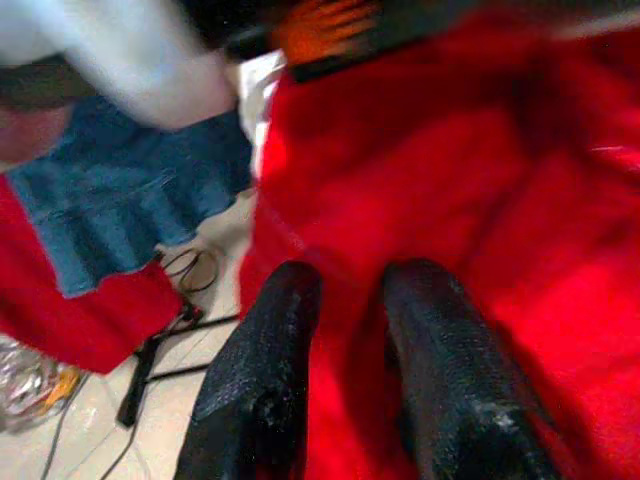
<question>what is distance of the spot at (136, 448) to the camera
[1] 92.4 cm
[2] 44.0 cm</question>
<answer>1</answer>
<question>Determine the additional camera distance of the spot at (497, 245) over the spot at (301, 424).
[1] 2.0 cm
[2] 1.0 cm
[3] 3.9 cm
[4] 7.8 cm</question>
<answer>3</answer>
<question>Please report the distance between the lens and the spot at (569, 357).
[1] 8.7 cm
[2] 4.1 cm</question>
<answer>1</answer>
